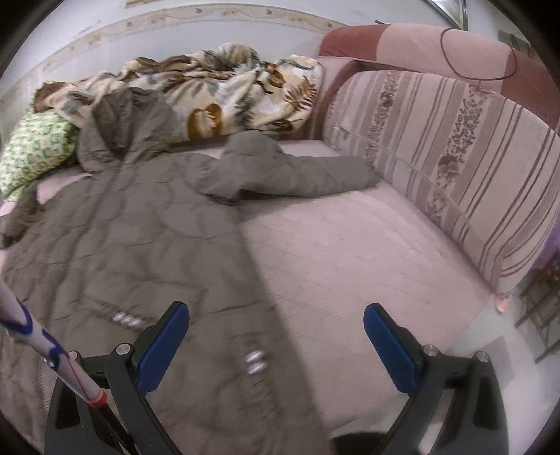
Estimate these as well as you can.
Tell me how far into the scene the bare pink bed at pixel (350, 252) sits, measured from the camera.

0.298 m.

What's the camera depth reading for the leaf-print blanket at pixel (238, 91)?

0.528 m.

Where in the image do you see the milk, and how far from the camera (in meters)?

I can't tell, because I don't see any milk.

